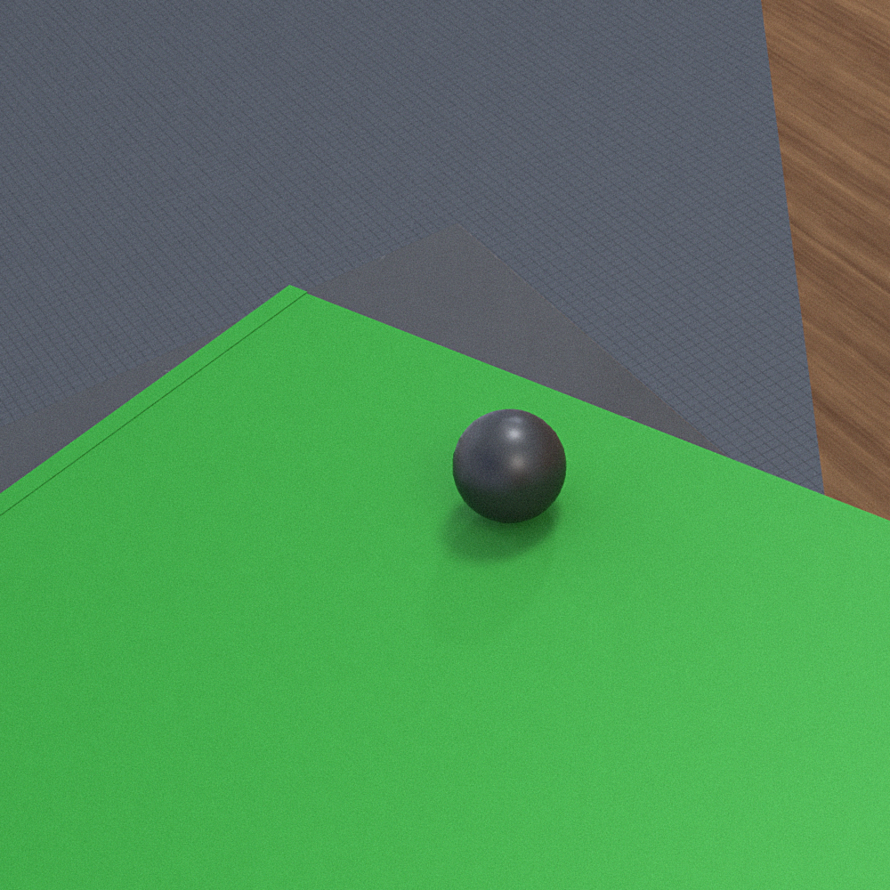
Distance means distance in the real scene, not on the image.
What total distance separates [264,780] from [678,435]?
1.716ft

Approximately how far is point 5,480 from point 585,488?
56.3cm

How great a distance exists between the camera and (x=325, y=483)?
0.875 meters

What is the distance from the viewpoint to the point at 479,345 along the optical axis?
4.384 ft

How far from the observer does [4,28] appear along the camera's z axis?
3791mm

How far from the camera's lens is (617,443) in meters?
0.860

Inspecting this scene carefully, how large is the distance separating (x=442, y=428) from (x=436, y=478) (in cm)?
3.0

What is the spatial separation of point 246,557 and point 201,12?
116.16 inches

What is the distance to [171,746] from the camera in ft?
2.554

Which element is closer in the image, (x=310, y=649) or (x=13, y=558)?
(x=310, y=649)

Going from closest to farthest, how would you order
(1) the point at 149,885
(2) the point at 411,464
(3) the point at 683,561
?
(1) the point at 149,885
(3) the point at 683,561
(2) the point at 411,464

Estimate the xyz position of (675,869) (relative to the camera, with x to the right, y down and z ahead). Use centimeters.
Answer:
(6.7, 12.4, 69.4)

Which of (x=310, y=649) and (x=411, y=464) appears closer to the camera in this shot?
(x=310, y=649)

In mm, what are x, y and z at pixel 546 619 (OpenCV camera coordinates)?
(34, 58, 792)

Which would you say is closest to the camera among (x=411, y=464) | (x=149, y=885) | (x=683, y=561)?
(x=149, y=885)

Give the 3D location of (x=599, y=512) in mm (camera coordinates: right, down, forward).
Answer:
(54, 23, 831)

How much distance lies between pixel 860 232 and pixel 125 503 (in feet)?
2.412

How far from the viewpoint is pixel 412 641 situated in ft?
2.612

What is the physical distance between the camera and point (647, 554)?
2.651ft

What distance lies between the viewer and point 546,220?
3019 mm

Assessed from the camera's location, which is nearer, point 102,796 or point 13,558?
point 102,796

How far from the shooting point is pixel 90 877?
73.8 cm

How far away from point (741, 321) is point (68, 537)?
1950 millimetres
